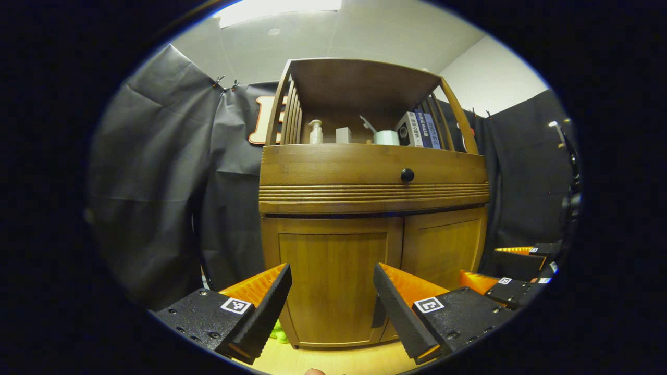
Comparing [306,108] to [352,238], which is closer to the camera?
[352,238]

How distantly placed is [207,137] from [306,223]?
0.63 m

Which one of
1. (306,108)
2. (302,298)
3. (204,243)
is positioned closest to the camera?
(302,298)

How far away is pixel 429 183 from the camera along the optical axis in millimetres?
298

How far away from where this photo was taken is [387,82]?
503 mm

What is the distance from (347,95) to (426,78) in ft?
1.15

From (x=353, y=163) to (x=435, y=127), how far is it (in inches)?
18.79

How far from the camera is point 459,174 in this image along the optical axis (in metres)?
0.30

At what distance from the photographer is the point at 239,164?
0.66m

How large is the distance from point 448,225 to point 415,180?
0.469ft

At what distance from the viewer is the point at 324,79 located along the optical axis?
0.51 metres

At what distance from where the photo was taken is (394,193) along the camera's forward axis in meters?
0.29

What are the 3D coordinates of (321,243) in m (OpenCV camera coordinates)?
(-0.022, 0.114, 0.293)

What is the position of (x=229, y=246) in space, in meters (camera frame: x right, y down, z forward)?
(-0.452, 0.283, 0.583)

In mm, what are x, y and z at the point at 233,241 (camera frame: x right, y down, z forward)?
(-439, 263, 606)

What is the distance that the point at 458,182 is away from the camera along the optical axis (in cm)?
30.0

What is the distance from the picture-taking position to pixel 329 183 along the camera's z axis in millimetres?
294

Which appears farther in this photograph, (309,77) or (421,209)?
(309,77)

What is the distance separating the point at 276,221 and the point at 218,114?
2.414ft

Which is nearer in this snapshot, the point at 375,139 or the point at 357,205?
the point at 357,205

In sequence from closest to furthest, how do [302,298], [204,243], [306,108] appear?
[302,298], [204,243], [306,108]

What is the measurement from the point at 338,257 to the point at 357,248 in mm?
41

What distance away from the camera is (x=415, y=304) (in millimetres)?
62
